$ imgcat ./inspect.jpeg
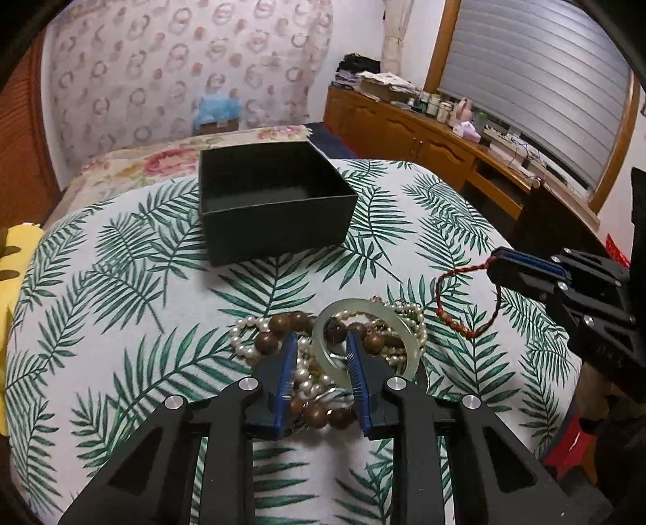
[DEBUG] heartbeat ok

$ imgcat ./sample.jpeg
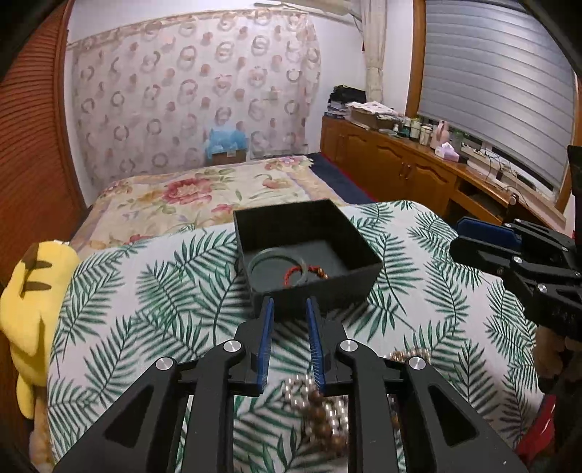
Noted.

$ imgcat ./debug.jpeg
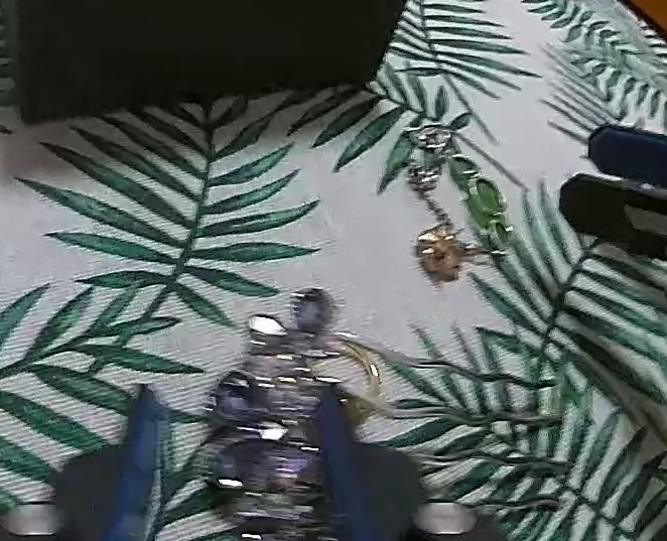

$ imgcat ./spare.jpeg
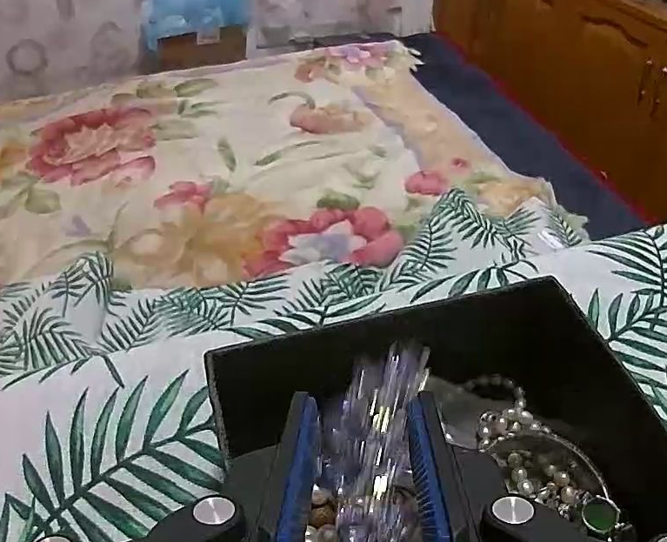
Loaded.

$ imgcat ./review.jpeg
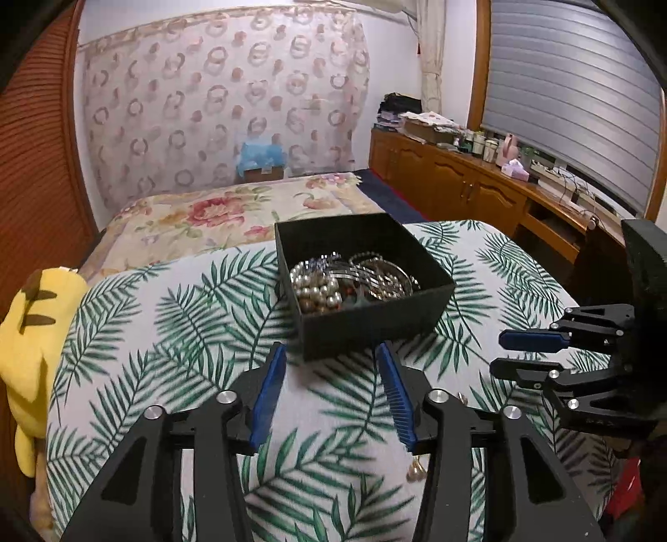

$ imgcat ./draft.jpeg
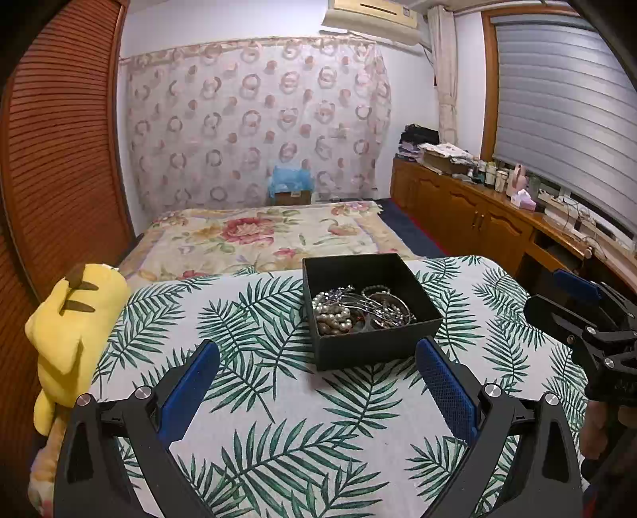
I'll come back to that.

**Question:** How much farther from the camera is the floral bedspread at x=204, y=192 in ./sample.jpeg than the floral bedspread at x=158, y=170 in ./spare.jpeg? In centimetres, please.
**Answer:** 15.2 cm

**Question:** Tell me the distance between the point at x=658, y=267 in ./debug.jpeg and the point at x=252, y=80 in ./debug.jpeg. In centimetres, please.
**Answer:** roughly 16.6 cm

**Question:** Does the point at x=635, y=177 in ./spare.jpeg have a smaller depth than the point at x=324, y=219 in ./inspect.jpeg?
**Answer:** no

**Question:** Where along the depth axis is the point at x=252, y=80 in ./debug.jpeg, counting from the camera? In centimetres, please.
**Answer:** roughly 19.3 cm

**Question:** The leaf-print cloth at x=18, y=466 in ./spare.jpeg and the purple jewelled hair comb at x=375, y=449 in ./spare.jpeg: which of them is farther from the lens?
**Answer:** the leaf-print cloth

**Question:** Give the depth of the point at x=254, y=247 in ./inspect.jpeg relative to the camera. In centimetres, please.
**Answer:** roughly 19.9 cm

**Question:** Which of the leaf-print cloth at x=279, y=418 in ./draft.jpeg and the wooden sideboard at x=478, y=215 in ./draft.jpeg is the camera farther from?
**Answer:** the wooden sideboard

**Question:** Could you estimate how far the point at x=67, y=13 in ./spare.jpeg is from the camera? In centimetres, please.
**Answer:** roughly 154.8 cm

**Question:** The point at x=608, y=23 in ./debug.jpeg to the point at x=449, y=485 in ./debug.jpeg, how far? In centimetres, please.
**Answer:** roughly 33.9 cm

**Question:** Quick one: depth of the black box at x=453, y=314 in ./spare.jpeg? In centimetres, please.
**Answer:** roughly 18.0 cm

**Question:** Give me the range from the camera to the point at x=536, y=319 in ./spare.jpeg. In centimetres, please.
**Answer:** roughly 19.1 cm

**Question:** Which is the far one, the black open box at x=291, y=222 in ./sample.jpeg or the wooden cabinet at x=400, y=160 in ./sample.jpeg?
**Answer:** the wooden cabinet

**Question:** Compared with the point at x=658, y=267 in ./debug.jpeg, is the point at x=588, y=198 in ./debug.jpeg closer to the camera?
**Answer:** yes

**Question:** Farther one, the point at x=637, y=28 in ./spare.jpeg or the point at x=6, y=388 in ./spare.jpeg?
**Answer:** the point at x=637, y=28 in ./spare.jpeg

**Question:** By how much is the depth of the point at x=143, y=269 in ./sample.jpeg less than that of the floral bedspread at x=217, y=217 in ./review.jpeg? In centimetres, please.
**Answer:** 72.7 cm

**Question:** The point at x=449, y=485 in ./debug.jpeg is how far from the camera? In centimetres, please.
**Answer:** roughly 14.0 cm

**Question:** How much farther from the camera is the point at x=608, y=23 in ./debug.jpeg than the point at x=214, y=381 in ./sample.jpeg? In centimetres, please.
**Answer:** 29.6 cm

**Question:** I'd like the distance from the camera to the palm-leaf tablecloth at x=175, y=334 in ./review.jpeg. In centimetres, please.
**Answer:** roughly 20.2 cm

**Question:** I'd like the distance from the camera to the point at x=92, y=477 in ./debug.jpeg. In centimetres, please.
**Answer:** roughly 8.7 cm

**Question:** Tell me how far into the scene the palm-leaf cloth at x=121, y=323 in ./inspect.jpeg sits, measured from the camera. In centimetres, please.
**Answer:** roughly 14.6 cm

